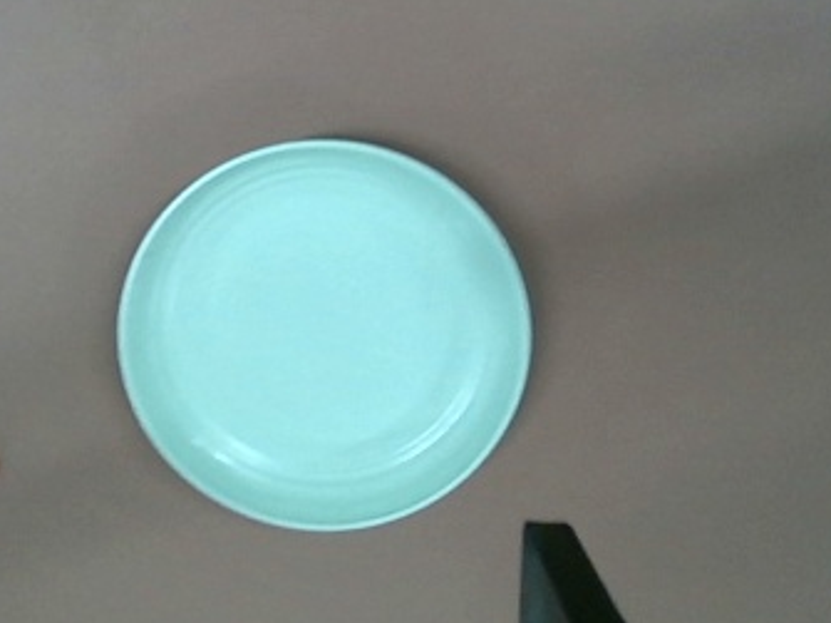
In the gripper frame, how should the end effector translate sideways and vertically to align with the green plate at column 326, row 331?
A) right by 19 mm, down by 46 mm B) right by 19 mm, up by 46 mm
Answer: A
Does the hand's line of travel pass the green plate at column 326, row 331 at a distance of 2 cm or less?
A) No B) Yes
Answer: A
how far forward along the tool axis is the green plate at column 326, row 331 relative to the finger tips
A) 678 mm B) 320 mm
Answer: B
